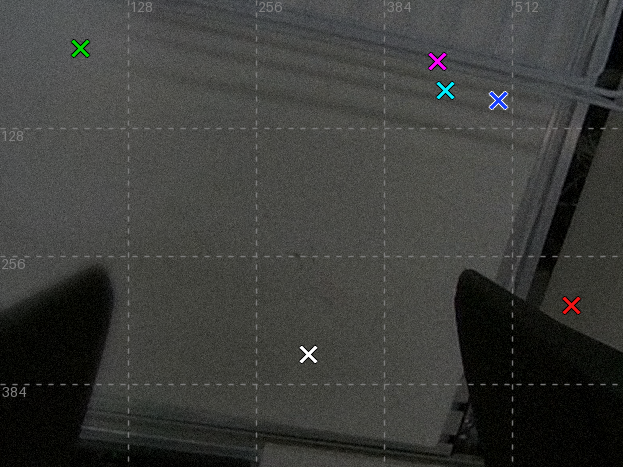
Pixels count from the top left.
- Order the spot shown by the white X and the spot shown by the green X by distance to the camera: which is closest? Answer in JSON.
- {"value": "spot shown by the green X"}
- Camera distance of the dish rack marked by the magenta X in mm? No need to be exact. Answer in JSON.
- {"value_mm": 402}
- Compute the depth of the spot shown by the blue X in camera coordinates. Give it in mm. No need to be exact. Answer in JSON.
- {"value_mm": 416}
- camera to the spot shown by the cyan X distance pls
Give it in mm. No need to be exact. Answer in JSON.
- {"value_mm": 408}
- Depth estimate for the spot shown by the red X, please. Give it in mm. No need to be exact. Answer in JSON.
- {"value_mm": 461}
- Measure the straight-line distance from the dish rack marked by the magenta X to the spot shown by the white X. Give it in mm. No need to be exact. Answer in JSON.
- {"value_mm": 221}
